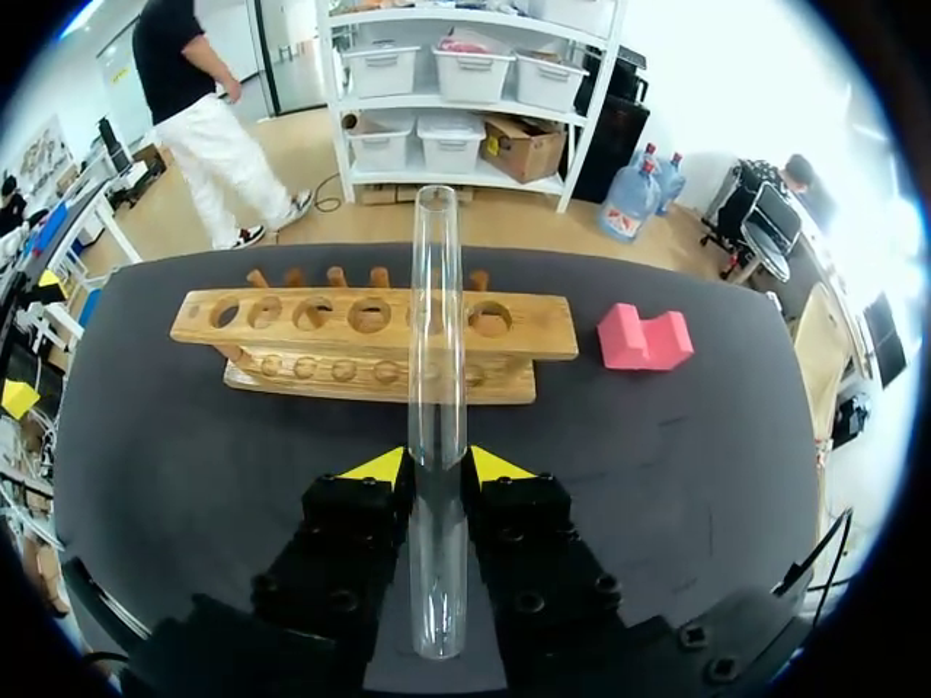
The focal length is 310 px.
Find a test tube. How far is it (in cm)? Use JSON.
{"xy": [438, 530], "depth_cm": 9.2}
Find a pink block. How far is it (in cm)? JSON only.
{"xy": [634, 345], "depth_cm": 20.5}
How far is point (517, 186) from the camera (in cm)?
136.9
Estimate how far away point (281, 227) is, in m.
1.37
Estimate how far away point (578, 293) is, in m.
0.27
